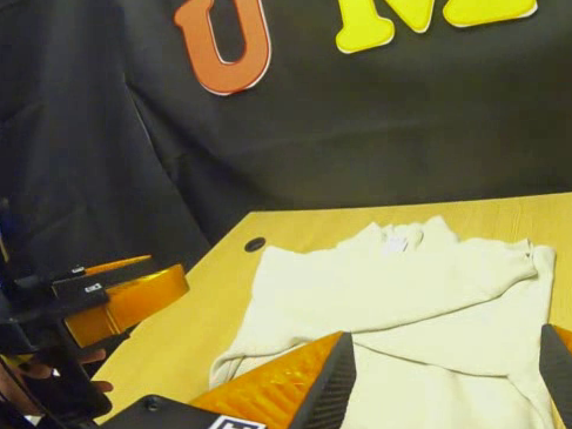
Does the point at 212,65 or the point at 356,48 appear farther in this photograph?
the point at 212,65

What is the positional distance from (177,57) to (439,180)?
76.3 centimetres

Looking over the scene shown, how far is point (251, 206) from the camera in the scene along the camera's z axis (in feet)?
3.501

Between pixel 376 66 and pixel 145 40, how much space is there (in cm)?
75.9

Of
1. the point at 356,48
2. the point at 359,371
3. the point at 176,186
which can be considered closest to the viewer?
the point at 359,371

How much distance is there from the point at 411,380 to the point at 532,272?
0.671ft

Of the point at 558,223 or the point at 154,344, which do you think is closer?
the point at 558,223

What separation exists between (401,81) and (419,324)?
1.486 ft

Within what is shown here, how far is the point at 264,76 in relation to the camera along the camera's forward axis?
77.6 cm

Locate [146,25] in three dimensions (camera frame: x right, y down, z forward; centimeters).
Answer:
(-47.6, -57.2, 93.8)

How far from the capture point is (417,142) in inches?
25.51

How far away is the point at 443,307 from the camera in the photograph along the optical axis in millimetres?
411

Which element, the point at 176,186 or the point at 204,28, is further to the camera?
the point at 176,186

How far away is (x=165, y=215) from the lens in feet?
3.900

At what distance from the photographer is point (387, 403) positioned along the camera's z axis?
1.118ft

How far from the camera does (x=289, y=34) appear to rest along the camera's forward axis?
2.231ft

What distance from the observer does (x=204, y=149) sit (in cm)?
104.8

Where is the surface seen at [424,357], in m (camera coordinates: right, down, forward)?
(0.134, 0.179, 0.364)

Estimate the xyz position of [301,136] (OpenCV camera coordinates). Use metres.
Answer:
(0.028, -0.187, 0.808)

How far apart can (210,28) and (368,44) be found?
0.423 m

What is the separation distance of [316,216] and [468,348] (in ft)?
1.876

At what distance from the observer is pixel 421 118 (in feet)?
2.011

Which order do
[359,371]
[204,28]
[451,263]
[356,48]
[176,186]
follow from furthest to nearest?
[176,186] > [204,28] > [356,48] > [451,263] > [359,371]
